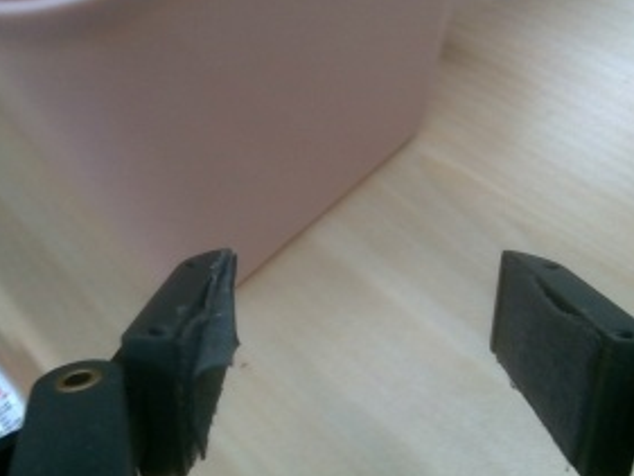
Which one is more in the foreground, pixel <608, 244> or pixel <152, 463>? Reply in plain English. Pretty sure it's pixel <152, 463>.
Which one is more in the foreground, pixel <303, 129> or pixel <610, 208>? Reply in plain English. Pretty sure it's pixel <303, 129>.
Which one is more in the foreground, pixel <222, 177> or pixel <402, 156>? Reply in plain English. Pretty sure it's pixel <222, 177>.
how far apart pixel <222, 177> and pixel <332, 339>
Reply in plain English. Looks like 74 mm.
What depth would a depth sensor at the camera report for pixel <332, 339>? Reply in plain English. The camera is 184 mm from pixel <332, 339>.
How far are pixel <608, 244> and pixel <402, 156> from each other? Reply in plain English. It's about 94 mm.
